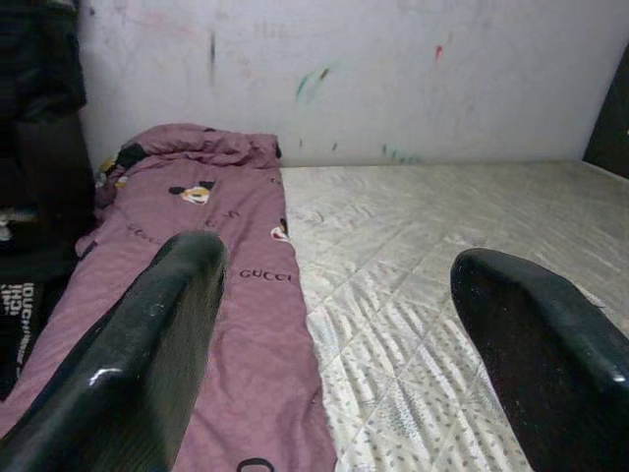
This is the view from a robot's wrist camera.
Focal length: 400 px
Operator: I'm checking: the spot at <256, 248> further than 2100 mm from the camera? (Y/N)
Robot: N
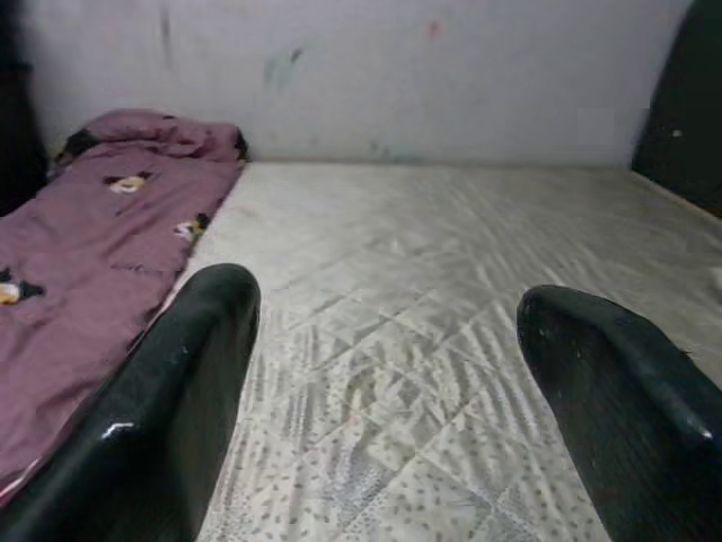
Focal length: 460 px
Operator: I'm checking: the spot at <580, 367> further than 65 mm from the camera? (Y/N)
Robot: Y
